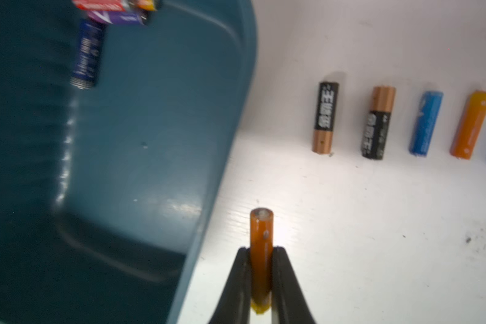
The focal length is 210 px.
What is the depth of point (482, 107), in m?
0.137
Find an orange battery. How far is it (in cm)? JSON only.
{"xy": [478, 102], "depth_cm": 13.7}
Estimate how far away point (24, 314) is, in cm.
14.1
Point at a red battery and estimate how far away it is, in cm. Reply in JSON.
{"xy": [115, 1], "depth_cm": 14.1}
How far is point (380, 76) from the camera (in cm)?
14.8
